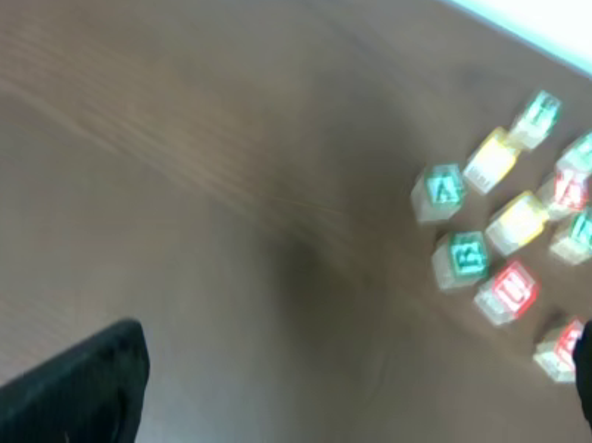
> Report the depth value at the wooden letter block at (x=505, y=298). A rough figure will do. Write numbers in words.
Thirty-seven centimetres.
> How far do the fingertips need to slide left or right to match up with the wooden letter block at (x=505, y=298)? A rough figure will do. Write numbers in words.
Right by eleven centimetres.
